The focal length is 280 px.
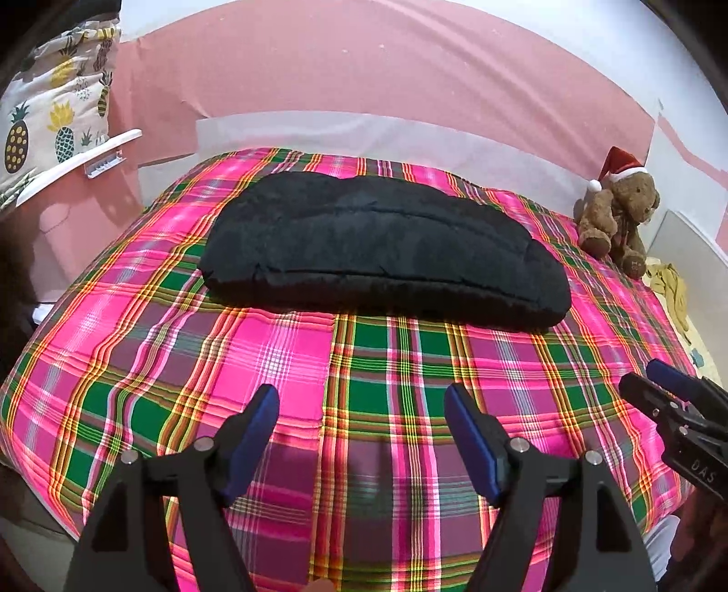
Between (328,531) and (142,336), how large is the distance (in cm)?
26.1

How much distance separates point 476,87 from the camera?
562 millimetres

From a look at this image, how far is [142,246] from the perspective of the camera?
34.4 centimetres

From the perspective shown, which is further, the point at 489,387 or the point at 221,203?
the point at 221,203

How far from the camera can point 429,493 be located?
0.178 m

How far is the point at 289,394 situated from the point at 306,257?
13.1 centimetres

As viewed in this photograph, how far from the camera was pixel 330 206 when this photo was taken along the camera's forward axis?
291 millimetres

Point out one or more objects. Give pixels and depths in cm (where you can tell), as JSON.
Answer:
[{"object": "black padded garment", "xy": [382, 246], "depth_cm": 27.6}, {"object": "pineapple-print fabric", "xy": [55, 114]}]

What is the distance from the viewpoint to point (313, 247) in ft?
0.889

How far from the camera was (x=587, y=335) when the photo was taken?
1.143 ft

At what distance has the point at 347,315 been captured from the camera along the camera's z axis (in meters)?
0.308

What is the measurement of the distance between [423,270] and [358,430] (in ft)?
0.541

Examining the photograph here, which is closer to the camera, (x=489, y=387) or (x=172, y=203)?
(x=489, y=387)

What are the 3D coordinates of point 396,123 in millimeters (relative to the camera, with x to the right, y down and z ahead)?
(107, -539, 677)

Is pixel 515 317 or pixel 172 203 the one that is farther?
pixel 172 203

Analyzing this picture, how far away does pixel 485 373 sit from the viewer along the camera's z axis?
27.4 cm

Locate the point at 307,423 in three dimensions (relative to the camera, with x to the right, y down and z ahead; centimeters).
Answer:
(-4.3, 9.3, 21.2)

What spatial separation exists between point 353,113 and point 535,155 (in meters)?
0.592
